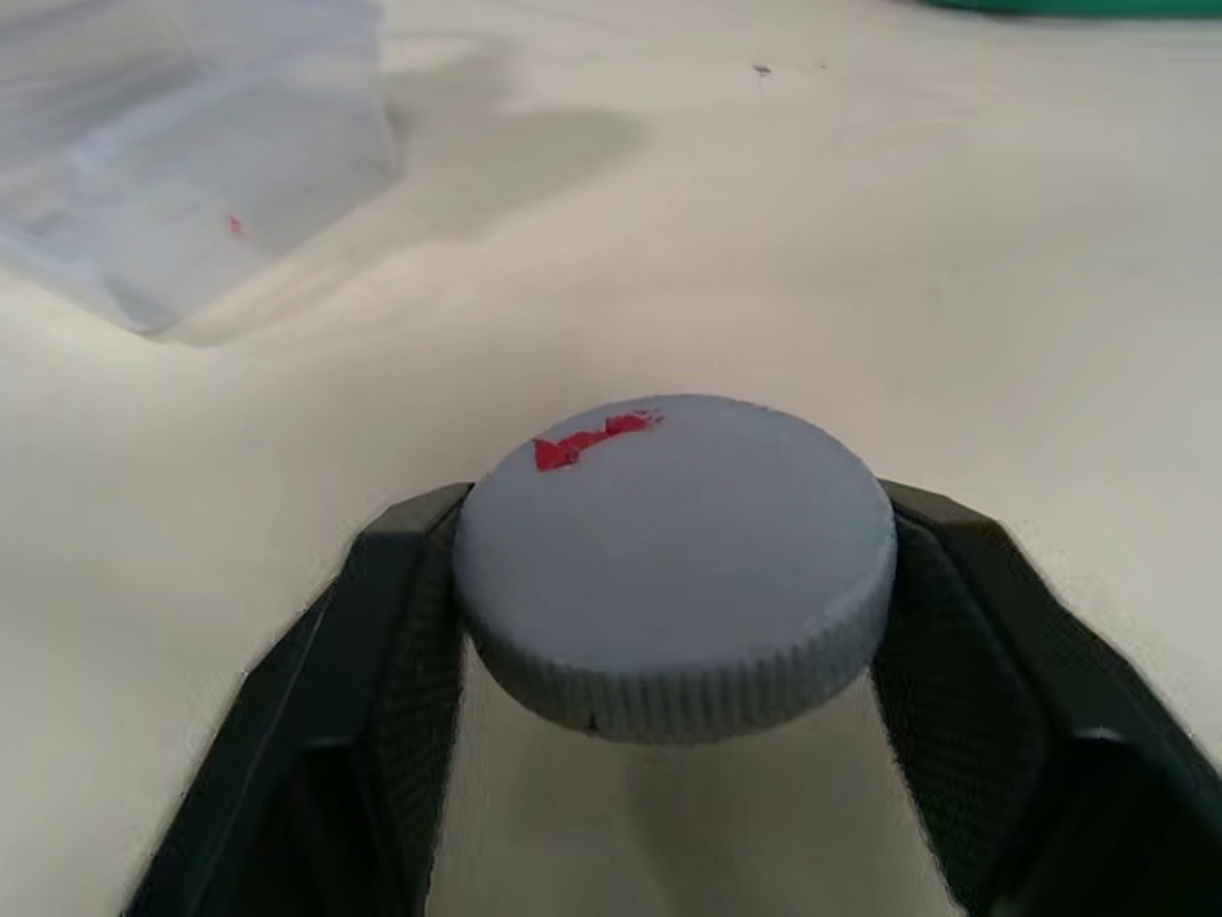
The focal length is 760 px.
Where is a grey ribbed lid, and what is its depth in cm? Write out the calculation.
Pixel: (676, 562)
Endpoints: (457, 569), (892, 569)
Apparent span = 892 - 457 = 435 px
Actual span ≈ 4.5 cm
Depth = focal length * actual span / apparent span = 760 * 4.5 / 435 = 7.9 cm
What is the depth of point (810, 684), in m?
0.068
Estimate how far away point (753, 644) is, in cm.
6.7
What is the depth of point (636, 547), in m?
0.078
